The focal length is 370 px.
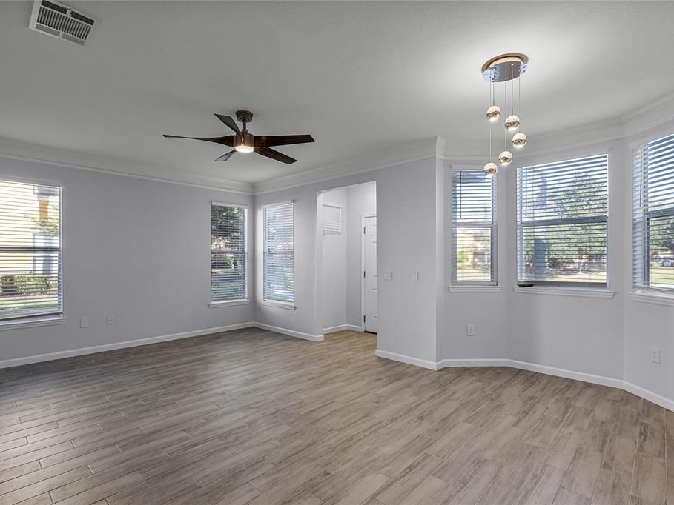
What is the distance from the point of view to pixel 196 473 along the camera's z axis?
239 centimetres

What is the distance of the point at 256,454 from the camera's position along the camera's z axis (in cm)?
261

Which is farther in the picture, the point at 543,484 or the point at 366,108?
the point at 366,108

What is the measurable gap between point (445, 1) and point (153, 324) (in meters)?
5.72

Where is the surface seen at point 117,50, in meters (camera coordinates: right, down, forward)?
(-1.50, -1.38, 2.58)

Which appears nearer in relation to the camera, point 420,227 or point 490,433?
point 490,433

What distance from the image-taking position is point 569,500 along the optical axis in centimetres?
212

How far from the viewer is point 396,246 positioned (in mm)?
4929

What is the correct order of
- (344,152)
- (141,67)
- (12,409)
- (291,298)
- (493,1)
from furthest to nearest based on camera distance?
(291,298)
(344,152)
(12,409)
(141,67)
(493,1)

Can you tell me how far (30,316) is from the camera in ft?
15.9

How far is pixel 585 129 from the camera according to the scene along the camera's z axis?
4.01 metres

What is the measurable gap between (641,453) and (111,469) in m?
3.59

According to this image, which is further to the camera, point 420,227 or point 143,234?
point 143,234

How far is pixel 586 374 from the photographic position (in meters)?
4.03

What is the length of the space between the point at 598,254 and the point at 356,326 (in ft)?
13.5

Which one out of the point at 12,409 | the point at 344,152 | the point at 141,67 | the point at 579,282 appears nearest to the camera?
the point at 141,67

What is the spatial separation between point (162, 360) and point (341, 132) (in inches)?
145

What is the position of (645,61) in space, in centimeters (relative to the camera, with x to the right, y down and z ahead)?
(224, -138, 269)

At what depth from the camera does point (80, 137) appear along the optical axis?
445cm

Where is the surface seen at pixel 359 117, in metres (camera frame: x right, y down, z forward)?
(0.23, -1.37, 3.79)

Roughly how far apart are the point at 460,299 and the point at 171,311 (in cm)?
445

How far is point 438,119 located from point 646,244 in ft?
7.74

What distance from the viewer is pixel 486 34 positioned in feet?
7.75
